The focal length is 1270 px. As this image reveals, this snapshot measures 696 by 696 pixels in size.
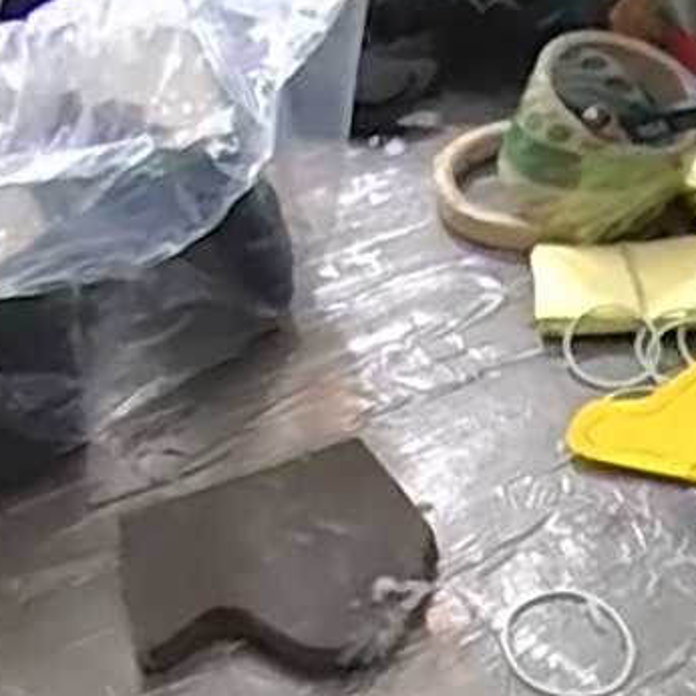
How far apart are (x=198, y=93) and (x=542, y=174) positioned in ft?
0.808

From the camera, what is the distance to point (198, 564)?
1.538 feet

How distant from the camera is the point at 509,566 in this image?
0.476 meters

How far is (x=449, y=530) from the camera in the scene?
49.1 centimetres

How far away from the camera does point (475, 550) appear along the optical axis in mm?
482

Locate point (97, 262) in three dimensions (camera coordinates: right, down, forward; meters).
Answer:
(-0.080, -0.028, 0.413)

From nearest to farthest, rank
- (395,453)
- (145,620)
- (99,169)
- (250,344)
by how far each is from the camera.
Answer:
(99,169) → (145,620) → (395,453) → (250,344)

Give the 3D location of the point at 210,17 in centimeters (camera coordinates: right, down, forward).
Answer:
(-4.5, -10.7, 41.0)

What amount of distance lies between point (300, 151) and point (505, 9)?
14.3 centimetres

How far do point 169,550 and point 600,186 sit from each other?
25.0cm

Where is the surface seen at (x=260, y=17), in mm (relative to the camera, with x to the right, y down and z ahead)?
(-29, -108, 414)

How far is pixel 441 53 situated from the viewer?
0.698m

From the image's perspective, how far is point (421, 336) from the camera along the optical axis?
1.893 ft

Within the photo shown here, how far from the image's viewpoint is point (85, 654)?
463 millimetres

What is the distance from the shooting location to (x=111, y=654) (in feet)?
1.514

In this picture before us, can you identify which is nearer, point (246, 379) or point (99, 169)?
point (99, 169)

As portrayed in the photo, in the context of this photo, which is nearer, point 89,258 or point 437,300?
point 89,258

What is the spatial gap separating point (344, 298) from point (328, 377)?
5.6 cm

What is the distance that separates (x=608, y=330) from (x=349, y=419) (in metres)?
0.121

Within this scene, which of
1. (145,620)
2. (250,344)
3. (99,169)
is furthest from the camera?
(250,344)

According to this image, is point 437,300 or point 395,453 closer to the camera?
point 395,453

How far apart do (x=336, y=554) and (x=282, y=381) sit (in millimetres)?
116

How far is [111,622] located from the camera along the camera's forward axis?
473 mm
